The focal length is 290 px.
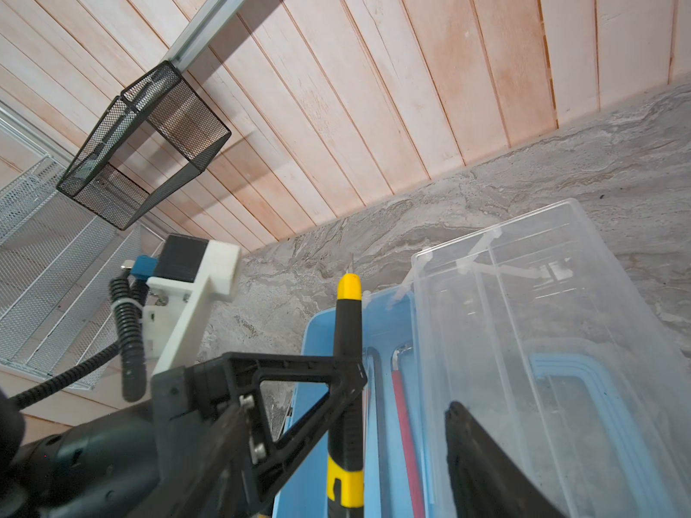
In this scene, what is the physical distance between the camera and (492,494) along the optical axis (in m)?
0.068

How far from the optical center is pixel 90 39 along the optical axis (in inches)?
19.11

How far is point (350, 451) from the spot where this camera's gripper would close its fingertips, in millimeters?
81

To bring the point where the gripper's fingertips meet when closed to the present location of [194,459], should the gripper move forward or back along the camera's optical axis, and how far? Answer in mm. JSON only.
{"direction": "back", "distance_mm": 25}

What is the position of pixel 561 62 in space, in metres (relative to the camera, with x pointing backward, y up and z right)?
(-0.388, 0.247, 0.289)

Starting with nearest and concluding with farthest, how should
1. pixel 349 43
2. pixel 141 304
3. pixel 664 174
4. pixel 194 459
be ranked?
1. pixel 194 459
2. pixel 141 304
3. pixel 664 174
4. pixel 349 43

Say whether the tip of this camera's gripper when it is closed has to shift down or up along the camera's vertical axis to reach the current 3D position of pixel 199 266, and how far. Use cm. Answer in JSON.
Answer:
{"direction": "up", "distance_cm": 4.5}

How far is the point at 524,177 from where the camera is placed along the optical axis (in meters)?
0.405

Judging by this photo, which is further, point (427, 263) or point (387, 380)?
point (387, 380)

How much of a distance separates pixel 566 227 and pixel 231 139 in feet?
1.898

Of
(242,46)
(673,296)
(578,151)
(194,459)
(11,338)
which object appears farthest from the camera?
(11,338)

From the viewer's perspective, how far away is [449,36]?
1.290 ft

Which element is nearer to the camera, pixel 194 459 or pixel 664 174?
pixel 194 459

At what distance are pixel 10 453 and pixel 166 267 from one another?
92mm

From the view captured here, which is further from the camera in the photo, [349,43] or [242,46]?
[242,46]

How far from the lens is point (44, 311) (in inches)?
23.14

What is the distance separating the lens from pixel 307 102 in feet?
1.634

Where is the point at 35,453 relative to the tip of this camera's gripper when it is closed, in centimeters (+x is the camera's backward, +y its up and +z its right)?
(-3.0, -3.0, -13.2)

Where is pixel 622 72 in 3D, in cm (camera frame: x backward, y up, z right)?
(-38.3, 23.0, 36.5)

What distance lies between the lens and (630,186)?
0.317 meters

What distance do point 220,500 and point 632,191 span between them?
17.14 inches

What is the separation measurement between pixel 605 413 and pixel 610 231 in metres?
0.174

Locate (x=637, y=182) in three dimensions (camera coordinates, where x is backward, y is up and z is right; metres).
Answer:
(-0.316, 0.077, 0.316)

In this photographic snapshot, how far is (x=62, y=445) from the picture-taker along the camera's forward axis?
0.420 feet

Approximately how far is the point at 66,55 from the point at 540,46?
0.783m

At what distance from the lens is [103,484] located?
122 mm

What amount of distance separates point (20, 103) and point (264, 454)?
914 millimetres
